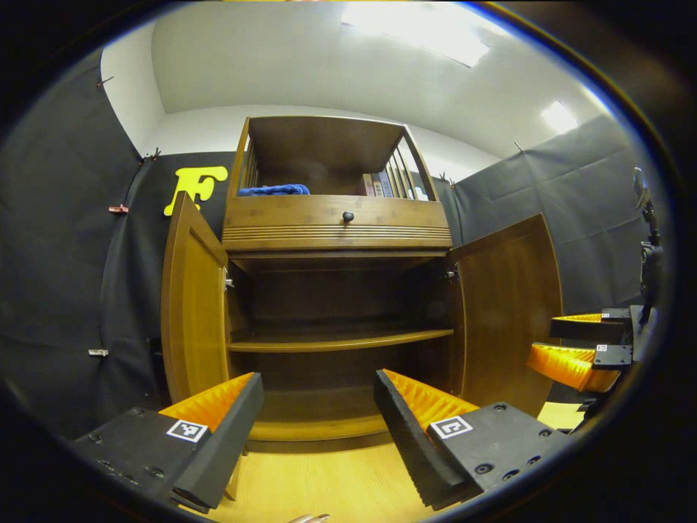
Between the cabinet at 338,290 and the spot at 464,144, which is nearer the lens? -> The cabinet at 338,290.
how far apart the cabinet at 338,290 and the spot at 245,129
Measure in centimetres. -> Best guess: 73.7 centimetres.
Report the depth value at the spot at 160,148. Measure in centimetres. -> I'd say 87.1 centimetres.
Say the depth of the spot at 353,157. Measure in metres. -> 0.928 metres or so.
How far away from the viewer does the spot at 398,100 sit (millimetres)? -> About 1783 millimetres.
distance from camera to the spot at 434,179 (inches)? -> It's roughly 59.2 inches from the lens.
